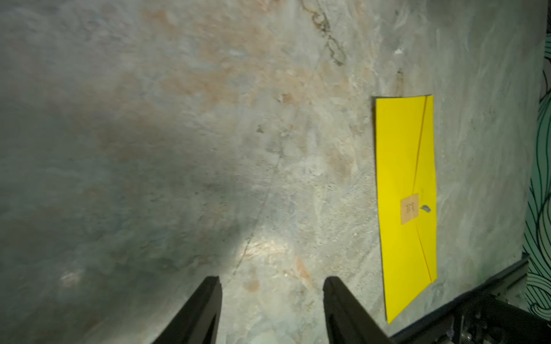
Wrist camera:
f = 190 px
**Question:** If the gripper were to line up with the yellow envelope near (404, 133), would it shift left or right?
**Answer:** Right

**Question:** Forward distance along the tool axis, fingertips to the yellow envelope, in millimetres?
**Answer:** About 138 mm

**Question:** up or down, gripper frame, gripper line to the yellow envelope, how far
Report lengths in millimetres.
**Answer:** Up: 33 mm

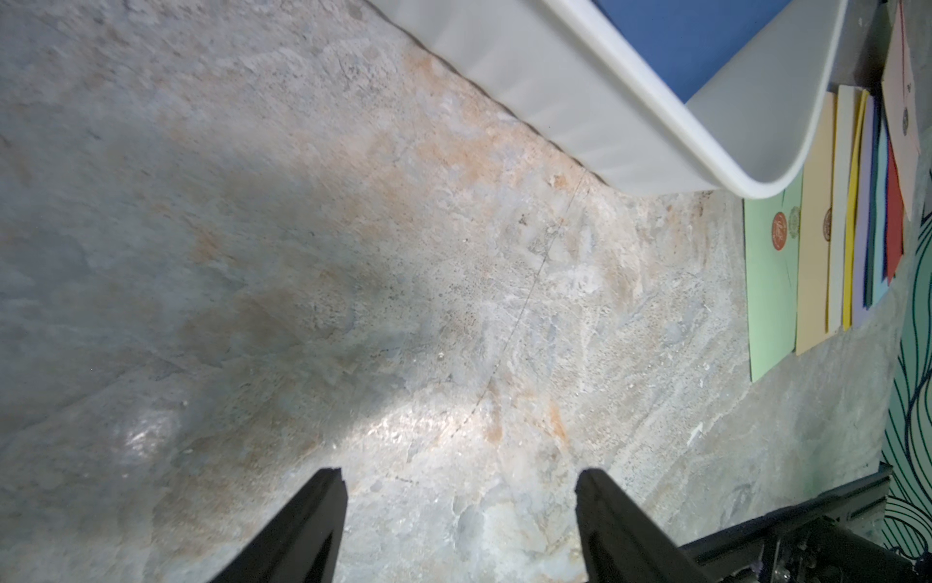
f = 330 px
**Question:** If the gripper were to line up with the green envelope, would it shift left or right?
**Answer:** Right

**Question:** Forward distance along the tool axis, fingertips to the green envelope, in millimetres?
**Answer:** About 202 mm

**Question:** up or down, gripper frame, gripper line to the green envelope, how far
Report lengths in millimetres.
**Answer:** Up: 24 mm

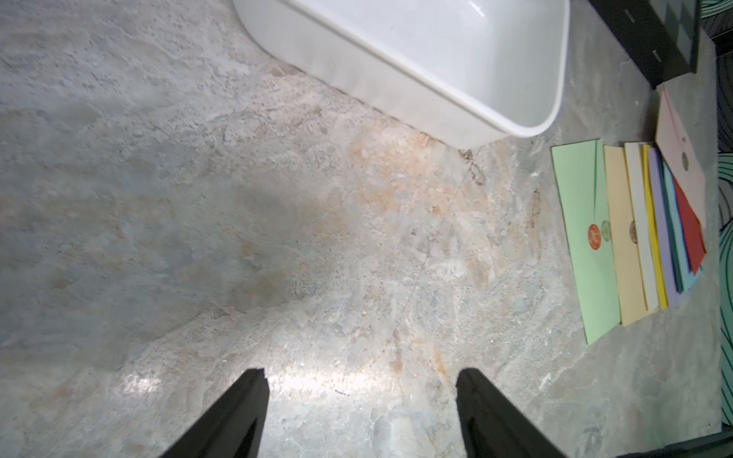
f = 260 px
**Question:** If the gripper were to line up with the green envelope near (578, 161), would it shift left or right?
**Answer:** Right

**Question:** Forward distance along the tool axis, fingertips to the green envelope near (578, 161), in millimetres?
**Answer:** About 248 mm

**Question:** up or down, gripper frame, gripper line to the green envelope near (578, 161), how far
Report lengths in millimetres.
**Answer:** Up: 22 mm

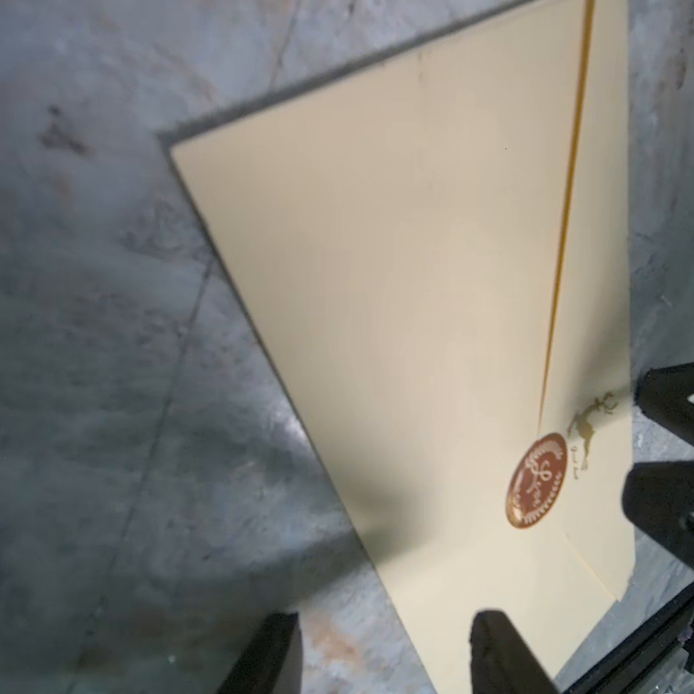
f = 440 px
**Question:** If the gripper were to line up with the maroon seal, would it shift left or right?
**Answer:** Right

**Question:** Forward distance along the tool axis, fingertips to the maroon seal, in millimetres?
**Answer:** About 49 mm

**Question:** up or down, gripper frame, gripper line to the envelope, how far
Report lengths in millimetres.
**Answer:** Up: 77 mm

